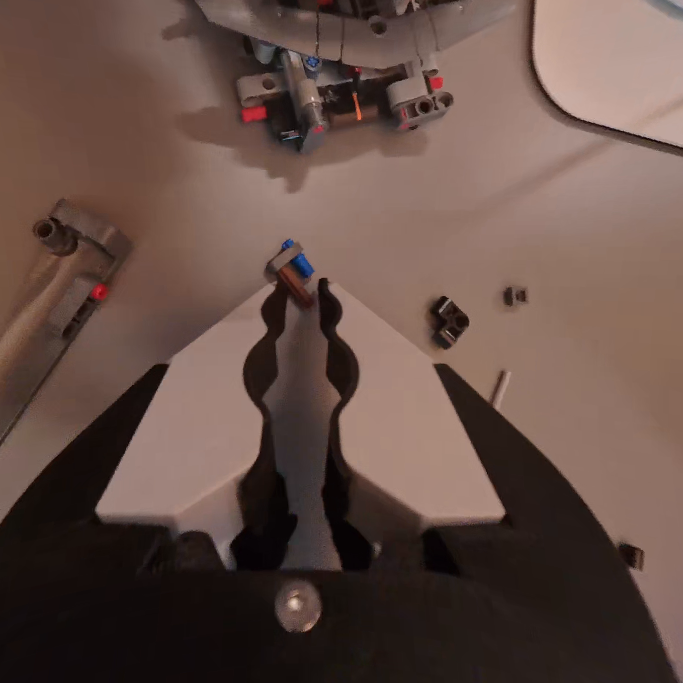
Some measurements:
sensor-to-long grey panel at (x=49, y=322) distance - 12.6 cm
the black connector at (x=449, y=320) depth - 16.7 cm
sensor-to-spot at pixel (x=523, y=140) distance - 19.2 cm
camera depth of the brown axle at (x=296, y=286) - 15.2 cm
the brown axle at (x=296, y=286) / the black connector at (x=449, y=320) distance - 6.3 cm
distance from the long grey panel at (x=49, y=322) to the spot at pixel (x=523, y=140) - 21.1 cm
